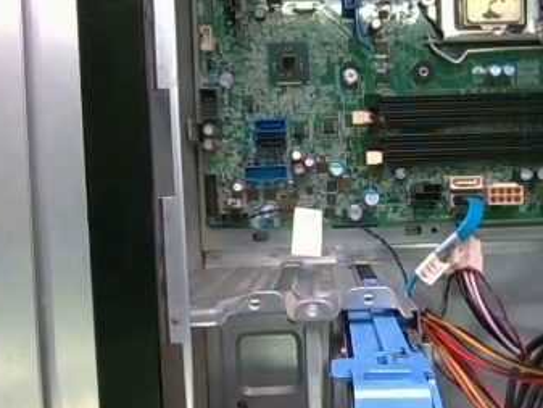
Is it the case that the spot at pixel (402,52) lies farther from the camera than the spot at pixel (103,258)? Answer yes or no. Yes.
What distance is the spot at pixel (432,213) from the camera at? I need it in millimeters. 341 mm.
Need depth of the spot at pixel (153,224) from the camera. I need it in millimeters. 194 mm.
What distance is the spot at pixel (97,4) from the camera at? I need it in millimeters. 191 mm.
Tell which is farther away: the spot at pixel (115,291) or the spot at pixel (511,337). The spot at pixel (511,337).
